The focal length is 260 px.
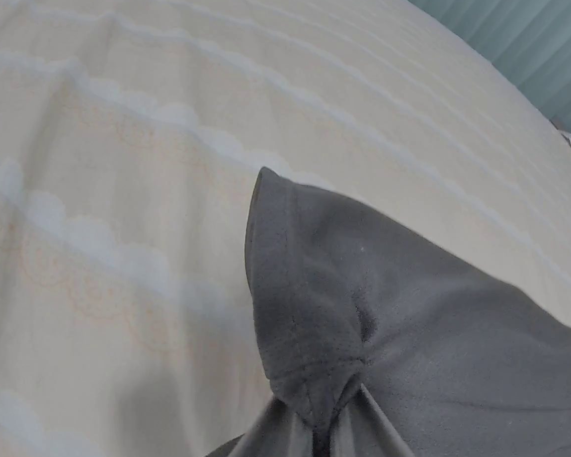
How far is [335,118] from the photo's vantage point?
17.6 centimetres

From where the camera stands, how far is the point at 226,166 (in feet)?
0.43

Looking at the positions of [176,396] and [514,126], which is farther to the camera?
[514,126]

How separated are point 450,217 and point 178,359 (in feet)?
0.63

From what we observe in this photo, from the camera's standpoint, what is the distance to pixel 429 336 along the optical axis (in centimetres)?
12.1

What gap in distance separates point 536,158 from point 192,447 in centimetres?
63.5

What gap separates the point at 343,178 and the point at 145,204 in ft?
0.35

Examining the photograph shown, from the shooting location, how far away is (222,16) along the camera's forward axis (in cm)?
20.3

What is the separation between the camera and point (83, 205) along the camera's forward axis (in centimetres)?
9.9

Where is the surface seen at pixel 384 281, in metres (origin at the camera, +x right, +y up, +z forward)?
(0.051, -0.027, 0.125)

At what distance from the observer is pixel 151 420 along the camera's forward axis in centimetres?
7.1

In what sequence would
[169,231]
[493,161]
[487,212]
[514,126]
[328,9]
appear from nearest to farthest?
[169,231] → [487,212] → [493,161] → [328,9] → [514,126]

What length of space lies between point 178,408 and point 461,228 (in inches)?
8.06

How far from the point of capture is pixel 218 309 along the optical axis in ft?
0.32

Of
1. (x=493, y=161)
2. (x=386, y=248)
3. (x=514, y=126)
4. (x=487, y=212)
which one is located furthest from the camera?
(x=514, y=126)

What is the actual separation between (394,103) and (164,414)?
27.5 centimetres

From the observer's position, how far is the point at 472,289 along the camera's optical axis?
139mm

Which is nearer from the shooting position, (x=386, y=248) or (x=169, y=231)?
(x=169, y=231)

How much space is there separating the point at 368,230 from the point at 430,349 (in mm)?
75

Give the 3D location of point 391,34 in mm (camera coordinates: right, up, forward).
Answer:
(163, 323, 343)

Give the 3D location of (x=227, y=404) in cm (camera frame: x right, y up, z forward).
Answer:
(-2.3, -6.3, 8.2)

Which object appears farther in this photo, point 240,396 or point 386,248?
point 386,248

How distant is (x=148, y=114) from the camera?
0.426 feet
